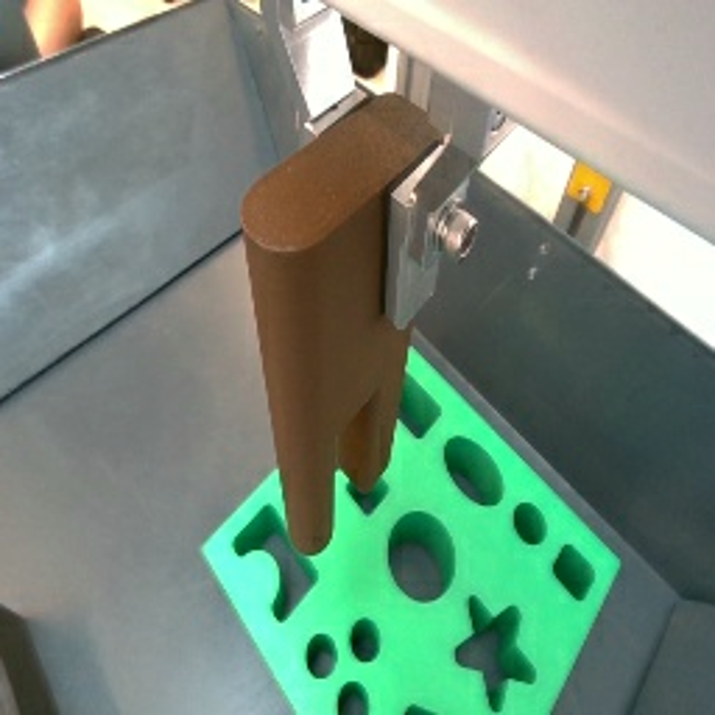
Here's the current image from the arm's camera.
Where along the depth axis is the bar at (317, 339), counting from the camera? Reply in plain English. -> The z-distance from the camera to the bar at (317, 339) is 122 millimeters.
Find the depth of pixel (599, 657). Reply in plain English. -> Seen from the camera, pixel (599, 657) lies at a depth of 353 millimeters.
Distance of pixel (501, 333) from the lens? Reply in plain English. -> Along the camera's viewing axis, pixel (501, 333) is 426 millimeters out.
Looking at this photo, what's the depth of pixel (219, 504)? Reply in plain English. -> The estimated depth of pixel (219, 504) from the camera is 400 millimeters.
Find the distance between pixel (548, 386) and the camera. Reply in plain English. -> Along the camera's viewing axis, pixel (548, 386) is 407 millimeters out.
